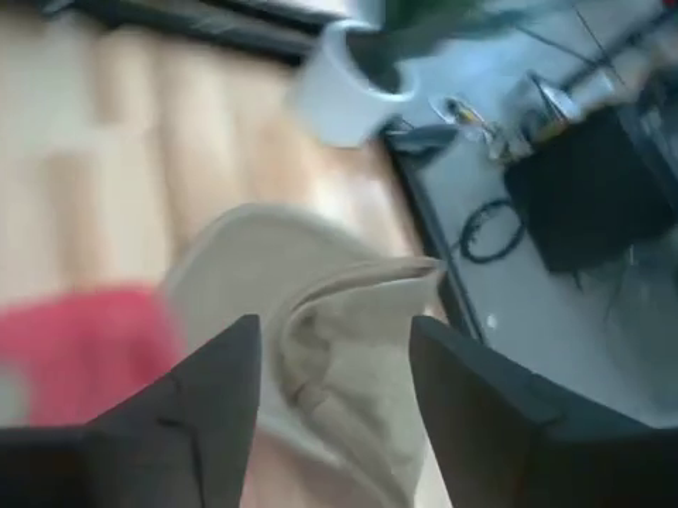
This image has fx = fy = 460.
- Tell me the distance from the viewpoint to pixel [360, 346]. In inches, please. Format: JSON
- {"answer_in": 12.3}
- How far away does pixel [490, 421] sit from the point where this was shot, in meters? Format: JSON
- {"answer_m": 0.074}
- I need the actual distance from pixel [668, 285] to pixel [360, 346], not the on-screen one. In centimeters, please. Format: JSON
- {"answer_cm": 282.9}
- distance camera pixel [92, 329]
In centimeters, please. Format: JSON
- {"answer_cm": 19.8}
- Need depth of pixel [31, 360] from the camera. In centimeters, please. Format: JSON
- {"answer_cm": 18.3}
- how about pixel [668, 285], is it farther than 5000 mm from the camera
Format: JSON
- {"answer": false}
